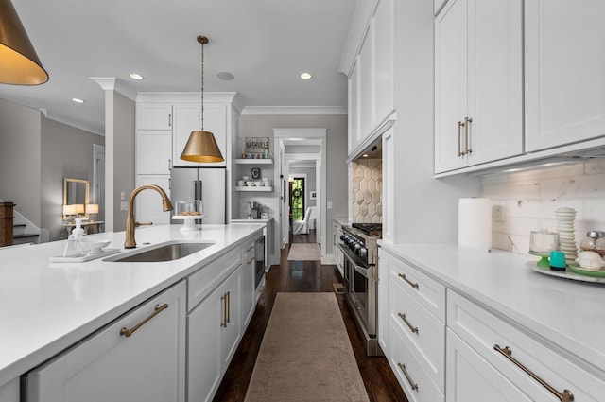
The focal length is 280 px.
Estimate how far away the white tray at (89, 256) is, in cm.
122.3
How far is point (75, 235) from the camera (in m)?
1.26
